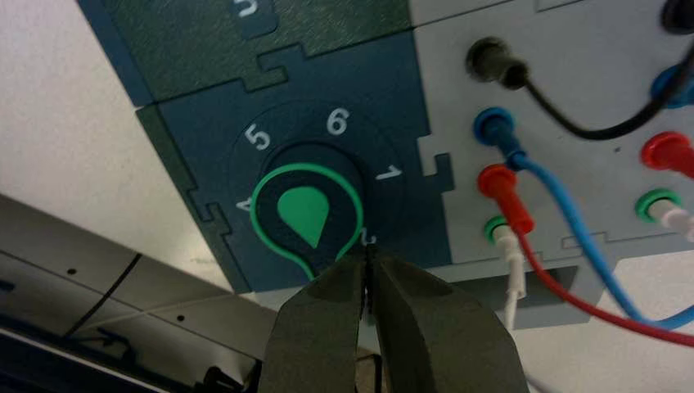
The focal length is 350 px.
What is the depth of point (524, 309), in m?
0.165
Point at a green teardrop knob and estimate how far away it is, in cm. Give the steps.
Position in the image: (305, 214)
Edge pixels: (266, 175), (356, 240)
Span in pixels = √((356 − 266)² + (240 − 175)²) = 111 px
True span ≈ 4.1 cm
Distance from the camera = focal length × true span ÷ span in pixels = 350 × 4.1 ÷ 111 = 12.9 cm
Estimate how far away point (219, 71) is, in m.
0.126
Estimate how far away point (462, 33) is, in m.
0.112
